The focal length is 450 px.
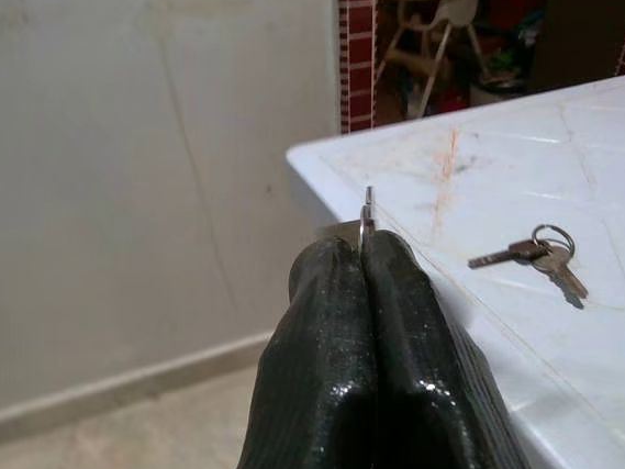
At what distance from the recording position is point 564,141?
429 millimetres

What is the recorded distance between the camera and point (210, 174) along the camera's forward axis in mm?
864

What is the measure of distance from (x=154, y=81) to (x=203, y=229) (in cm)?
28.9

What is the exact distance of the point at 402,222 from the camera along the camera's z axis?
0.328 metres

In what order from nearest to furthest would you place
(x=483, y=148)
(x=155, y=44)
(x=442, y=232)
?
(x=442, y=232), (x=483, y=148), (x=155, y=44)

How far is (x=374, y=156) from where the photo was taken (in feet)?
1.385

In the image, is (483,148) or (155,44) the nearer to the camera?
(483,148)

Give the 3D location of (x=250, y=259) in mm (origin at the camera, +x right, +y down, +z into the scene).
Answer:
(-131, 54, 970)

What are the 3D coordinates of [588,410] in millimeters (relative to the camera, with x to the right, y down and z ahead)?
(122, 78, 195)

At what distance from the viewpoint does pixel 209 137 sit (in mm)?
838

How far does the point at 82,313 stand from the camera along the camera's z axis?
903mm

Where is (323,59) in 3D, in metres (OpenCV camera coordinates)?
(0.021, -0.328, 0.834)

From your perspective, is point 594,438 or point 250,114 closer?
point 594,438

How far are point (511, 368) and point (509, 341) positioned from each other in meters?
0.018

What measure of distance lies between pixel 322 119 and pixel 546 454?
0.772m

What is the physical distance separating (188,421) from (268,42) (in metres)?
0.802

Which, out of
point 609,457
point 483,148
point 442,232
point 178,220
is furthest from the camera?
point 178,220

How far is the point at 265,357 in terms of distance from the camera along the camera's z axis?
0.066m

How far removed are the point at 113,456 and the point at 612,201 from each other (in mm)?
1007

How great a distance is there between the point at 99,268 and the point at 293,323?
90.6cm

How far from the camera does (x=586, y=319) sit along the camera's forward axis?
9.38 inches

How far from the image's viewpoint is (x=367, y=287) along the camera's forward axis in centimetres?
7.5

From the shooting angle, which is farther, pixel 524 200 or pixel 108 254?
pixel 108 254
